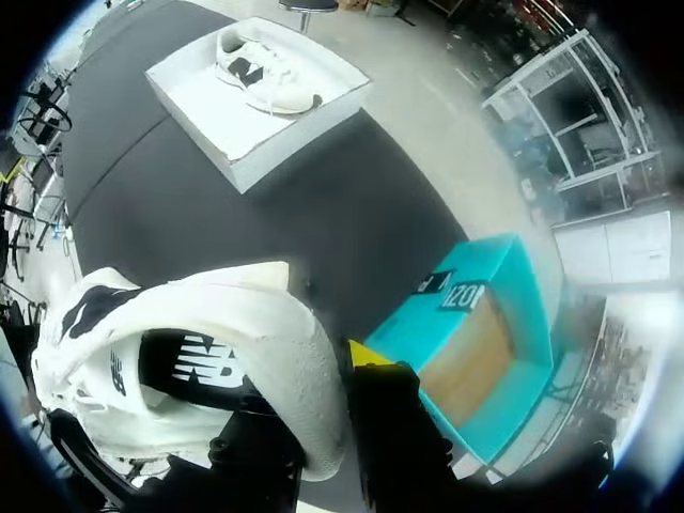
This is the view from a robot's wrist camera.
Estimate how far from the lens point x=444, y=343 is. ~220 mm.
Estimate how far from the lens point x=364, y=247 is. ~376 mm.
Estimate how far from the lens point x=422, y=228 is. ~404 mm.
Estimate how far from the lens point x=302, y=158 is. ~365 mm.
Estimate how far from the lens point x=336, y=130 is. ~383 mm.
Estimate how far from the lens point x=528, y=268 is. ~277 mm.
